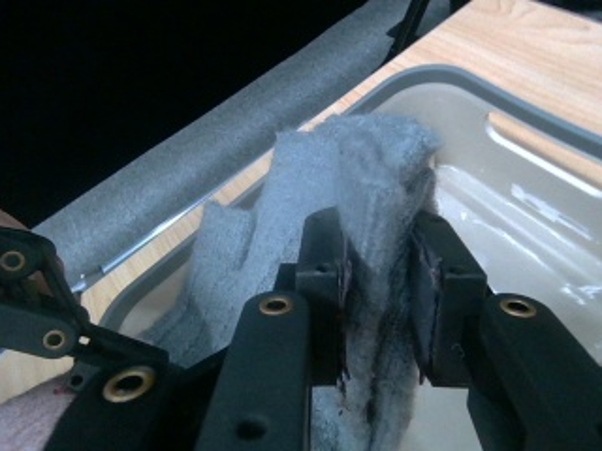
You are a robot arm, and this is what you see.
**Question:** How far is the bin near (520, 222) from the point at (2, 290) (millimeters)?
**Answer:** 271 millimeters.

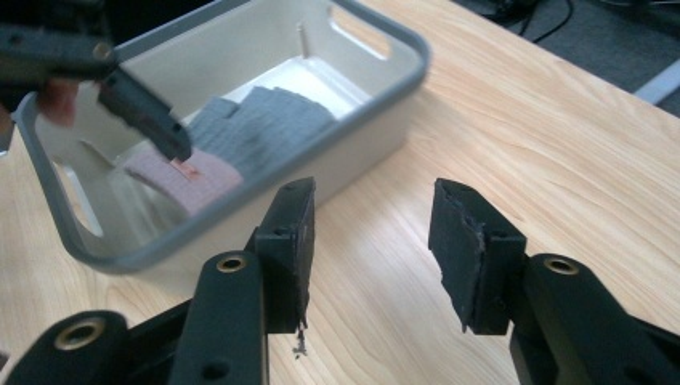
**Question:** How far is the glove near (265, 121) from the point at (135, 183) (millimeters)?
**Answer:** 129 millimeters.

